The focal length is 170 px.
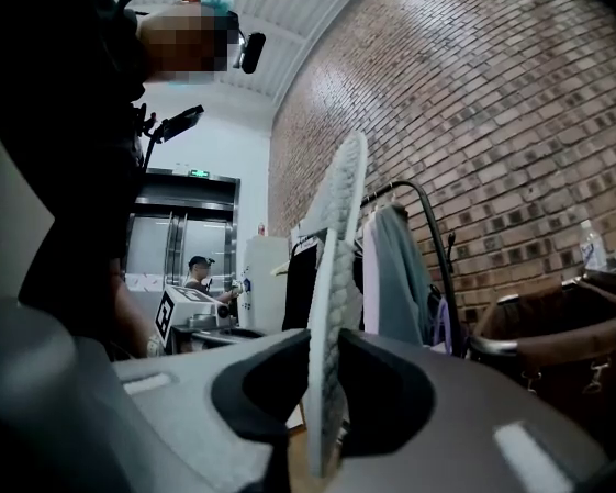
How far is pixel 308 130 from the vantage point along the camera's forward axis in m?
1.705

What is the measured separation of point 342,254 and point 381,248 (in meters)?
0.266

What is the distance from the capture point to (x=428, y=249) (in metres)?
0.596

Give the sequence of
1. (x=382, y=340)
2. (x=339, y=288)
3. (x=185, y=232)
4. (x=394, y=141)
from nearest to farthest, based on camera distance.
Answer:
(x=382, y=340) < (x=339, y=288) < (x=394, y=141) < (x=185, y=232)

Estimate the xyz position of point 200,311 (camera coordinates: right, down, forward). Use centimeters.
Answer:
(-14.8, 8.6, 20.0)

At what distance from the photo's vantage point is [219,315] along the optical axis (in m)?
0.213

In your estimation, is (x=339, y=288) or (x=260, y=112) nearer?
(x=339, y=288)

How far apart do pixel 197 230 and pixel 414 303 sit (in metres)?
3.007

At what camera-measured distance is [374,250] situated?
36.0 cm

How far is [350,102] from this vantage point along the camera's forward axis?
3.493 ft

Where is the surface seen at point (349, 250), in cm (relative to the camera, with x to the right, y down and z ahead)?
(2.7, 0.3, 10.5)

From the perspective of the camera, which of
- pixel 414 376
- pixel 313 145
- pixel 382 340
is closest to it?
pixel 414 376

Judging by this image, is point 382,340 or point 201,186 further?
point 201,186

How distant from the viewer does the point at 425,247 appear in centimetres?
60.9

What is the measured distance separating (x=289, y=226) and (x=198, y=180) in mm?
1983

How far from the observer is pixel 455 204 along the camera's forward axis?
49.6cm

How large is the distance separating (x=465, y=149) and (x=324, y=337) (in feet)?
2.732

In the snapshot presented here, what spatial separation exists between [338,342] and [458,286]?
2.214ft

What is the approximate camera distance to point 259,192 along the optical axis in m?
2.892

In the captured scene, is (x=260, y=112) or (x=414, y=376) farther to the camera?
(x=260, y=112)

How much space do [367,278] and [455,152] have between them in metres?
0.667

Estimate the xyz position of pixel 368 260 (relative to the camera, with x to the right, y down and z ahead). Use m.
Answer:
(0.142, 0.034, 0.374)

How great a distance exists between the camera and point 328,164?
4.242ft
